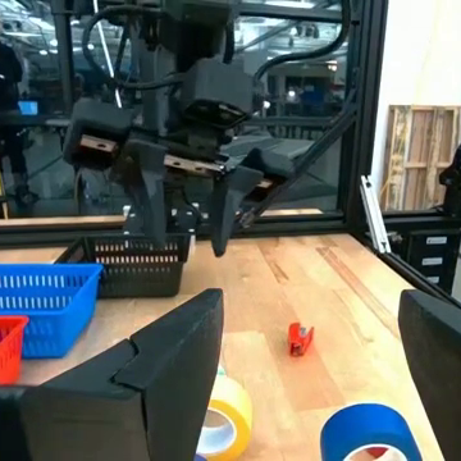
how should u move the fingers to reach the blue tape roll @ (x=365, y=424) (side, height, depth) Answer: 4.9 centimetres to the right, 14.8 centimetres down, 10.9 centimetres forward
